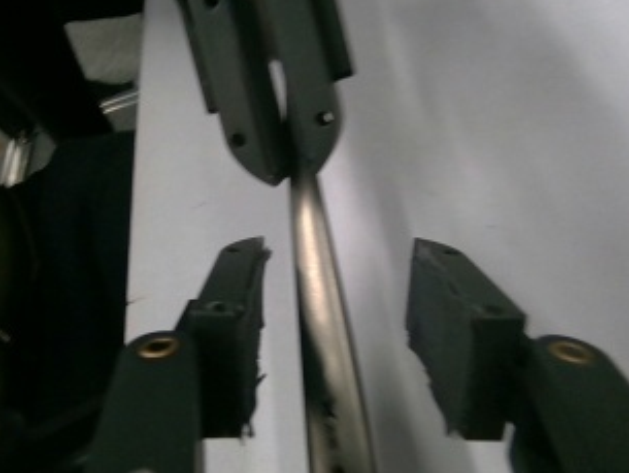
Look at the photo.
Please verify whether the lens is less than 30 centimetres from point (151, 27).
Yes
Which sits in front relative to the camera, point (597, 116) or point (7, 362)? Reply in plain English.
Point (597, 116) is nearer.
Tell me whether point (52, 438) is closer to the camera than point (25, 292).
Yes
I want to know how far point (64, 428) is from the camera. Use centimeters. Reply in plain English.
Roughly 6.1 centimetres.
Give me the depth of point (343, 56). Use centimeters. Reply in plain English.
9.5 centimetres.
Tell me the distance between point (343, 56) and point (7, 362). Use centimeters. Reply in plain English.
approx 22.9 centimetres
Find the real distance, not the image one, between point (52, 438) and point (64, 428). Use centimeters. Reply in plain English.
It comes to 0.2 centimetres.
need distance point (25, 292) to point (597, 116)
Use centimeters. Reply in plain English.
Straight line: 27.8 centimetres.
